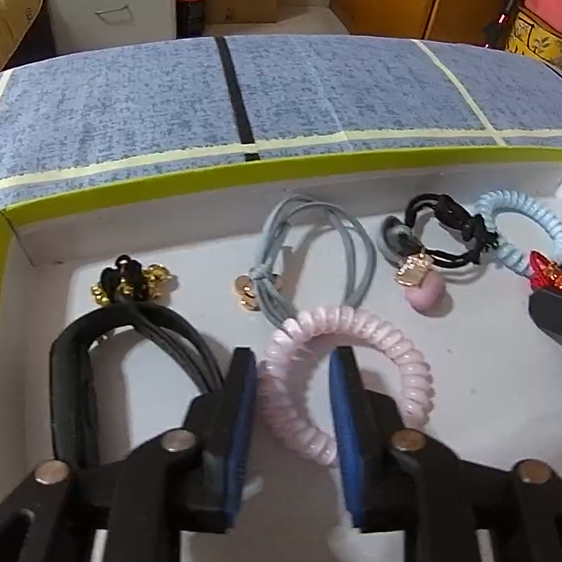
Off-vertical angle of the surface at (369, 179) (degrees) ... 16
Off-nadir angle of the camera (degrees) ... 32
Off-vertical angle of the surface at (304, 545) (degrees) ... 90
